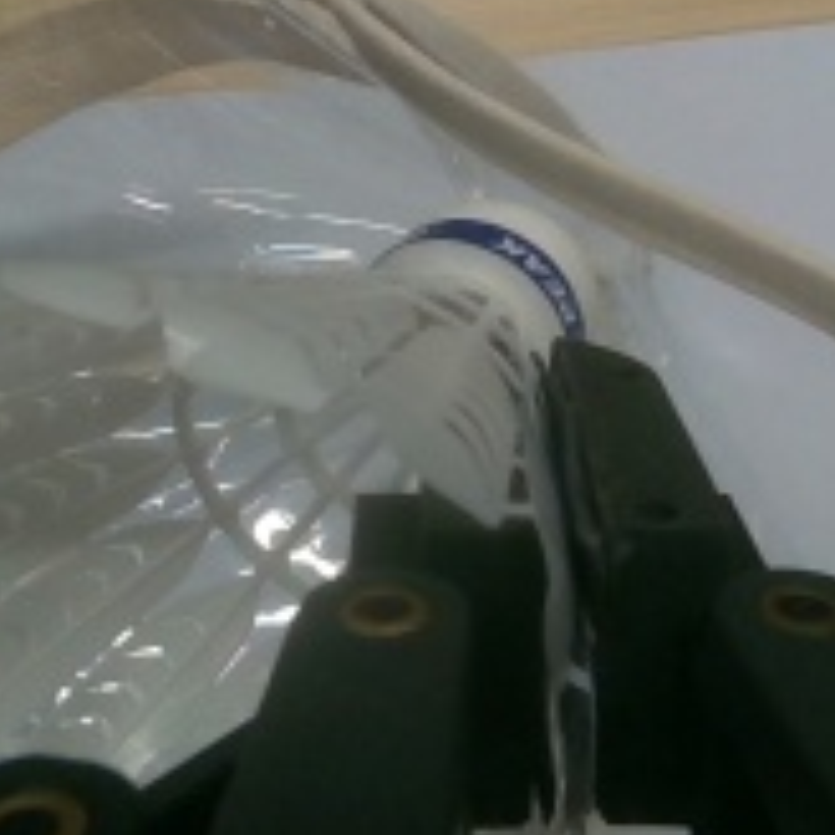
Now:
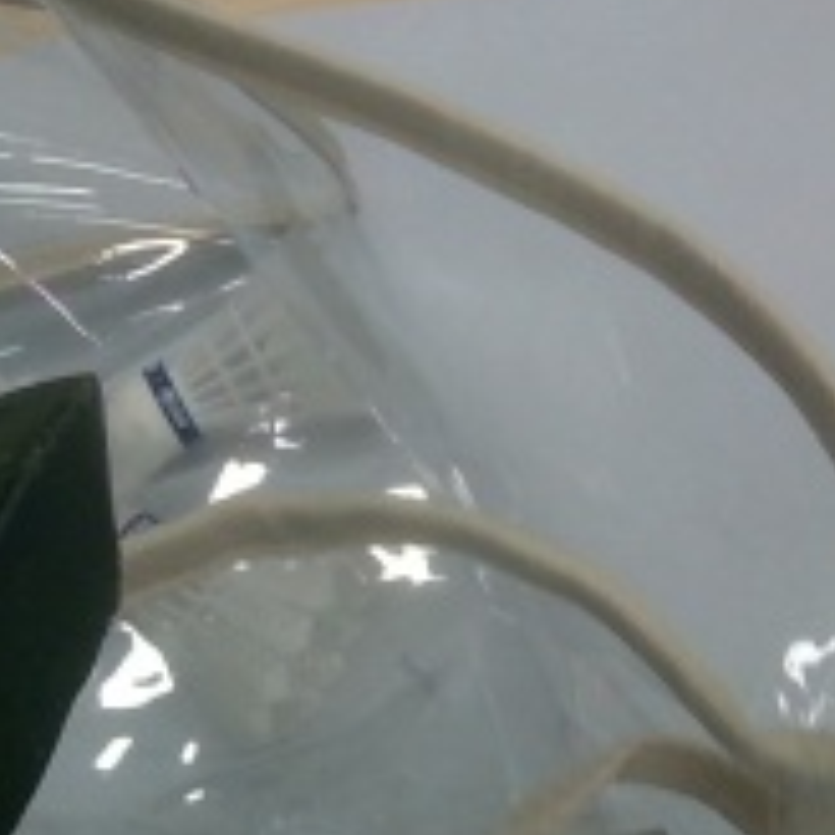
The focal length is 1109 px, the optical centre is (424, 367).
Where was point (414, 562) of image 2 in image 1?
hidden
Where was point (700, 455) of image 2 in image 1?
out of view
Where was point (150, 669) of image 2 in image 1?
hidden
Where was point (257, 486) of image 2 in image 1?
hidden
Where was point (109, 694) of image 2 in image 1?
hidden
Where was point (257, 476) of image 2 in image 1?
hidden
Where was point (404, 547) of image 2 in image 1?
hidden
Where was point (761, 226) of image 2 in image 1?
out of view
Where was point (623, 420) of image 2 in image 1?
out of view
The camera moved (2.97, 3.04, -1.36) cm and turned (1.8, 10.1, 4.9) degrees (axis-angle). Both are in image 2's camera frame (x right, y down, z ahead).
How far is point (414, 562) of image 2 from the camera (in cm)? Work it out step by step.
In image 1: hidden, so can't triangulate
Depth by eye ≈ 33.5 cm
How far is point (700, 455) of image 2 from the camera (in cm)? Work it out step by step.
In image 1: out of view, so can't triangulate
Depth by eye ≈ 37.8 cm
